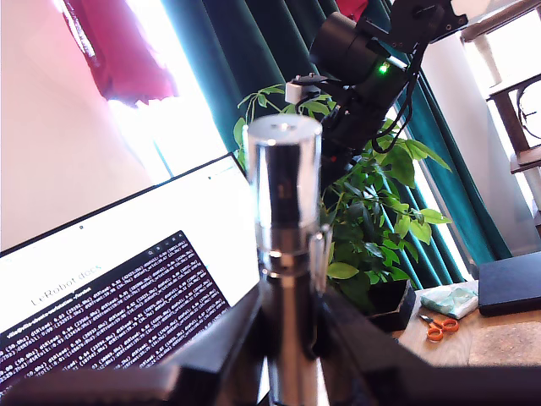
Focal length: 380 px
closer one? the metallic laser pointer at <286, 194> / point <18, 40>
Answer in a sentence.
I'd say the metallic laser pointer at <286, 194>.

What depth does the camera see point <2, 221> at? Answer in a sentence.
The camera is 44.2 cm from point <2, 221>.

Work out how far point <478, 207> is from the camera's viewpoint. Answer in a sentence.
It's 206.3 cm away.

Say whether point <51, 70> sits closer to the lens than point <91, 331> does.
No.

Please tell me the depth of point <511, 346> as seen from the camera. Tell me briefly.
54.6 cm from the camera.

